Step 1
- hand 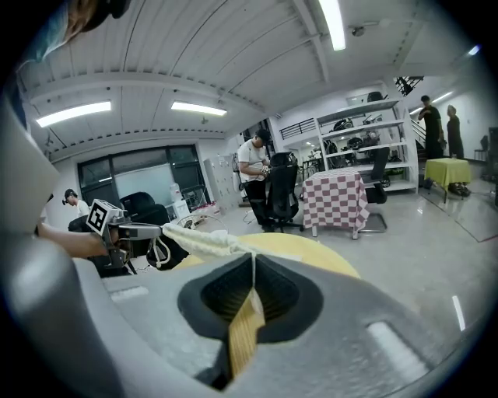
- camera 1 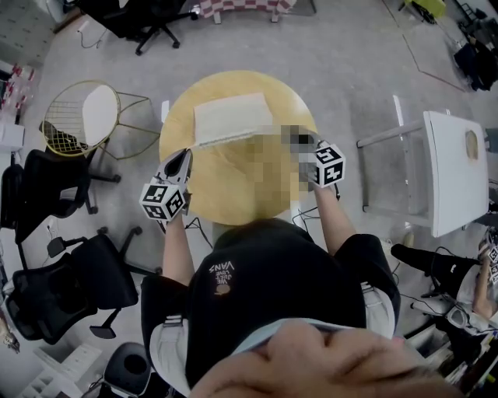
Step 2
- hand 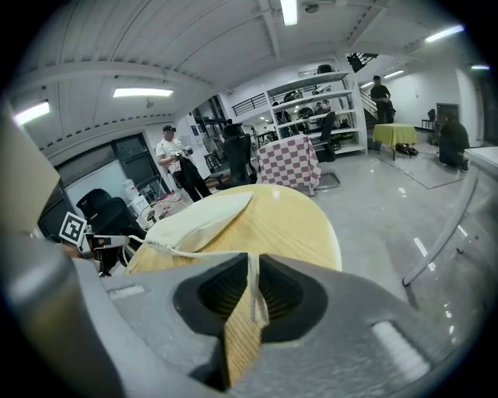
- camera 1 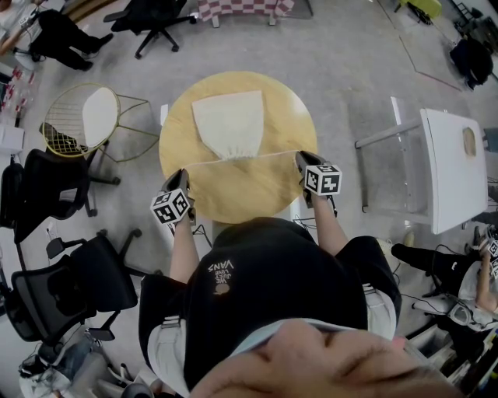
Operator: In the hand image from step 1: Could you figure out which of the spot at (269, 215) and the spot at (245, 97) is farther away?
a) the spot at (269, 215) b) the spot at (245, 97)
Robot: b) the spot at (245, 97)
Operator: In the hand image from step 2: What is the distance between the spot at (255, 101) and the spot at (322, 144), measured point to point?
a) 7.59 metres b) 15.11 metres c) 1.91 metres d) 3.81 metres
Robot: a) 7.59 metres
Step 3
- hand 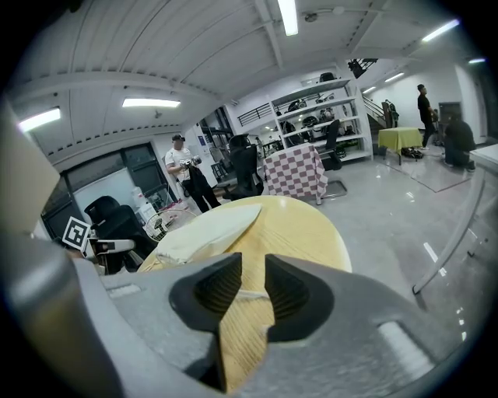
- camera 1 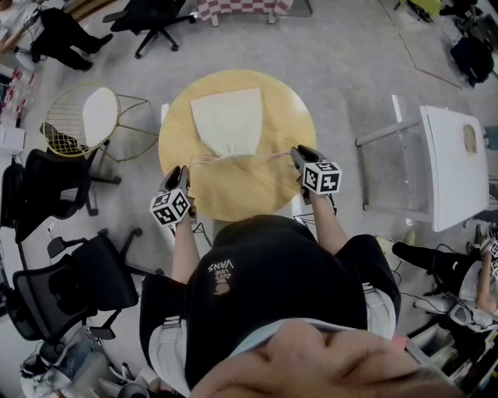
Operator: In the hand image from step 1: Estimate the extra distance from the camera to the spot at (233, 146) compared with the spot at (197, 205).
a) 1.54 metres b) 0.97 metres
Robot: b) 0.97 metres
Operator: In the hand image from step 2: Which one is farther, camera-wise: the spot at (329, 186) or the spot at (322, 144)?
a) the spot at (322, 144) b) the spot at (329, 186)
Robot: b) the spot at (329, 186)
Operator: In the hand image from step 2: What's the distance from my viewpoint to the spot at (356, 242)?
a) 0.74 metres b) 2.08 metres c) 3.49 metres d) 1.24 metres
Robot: a) 0.74 metres
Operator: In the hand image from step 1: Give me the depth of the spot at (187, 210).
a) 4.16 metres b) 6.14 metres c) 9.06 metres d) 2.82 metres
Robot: d) 2.82 metres
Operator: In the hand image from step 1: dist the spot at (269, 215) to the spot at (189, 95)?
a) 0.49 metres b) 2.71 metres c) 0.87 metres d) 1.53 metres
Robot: b) 2.71 metres
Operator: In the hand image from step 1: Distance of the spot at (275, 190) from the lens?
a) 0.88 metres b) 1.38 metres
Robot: b) 1.38 metres
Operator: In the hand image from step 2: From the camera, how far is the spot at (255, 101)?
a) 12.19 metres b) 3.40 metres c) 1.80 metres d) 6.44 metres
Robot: d) 6.44 metres
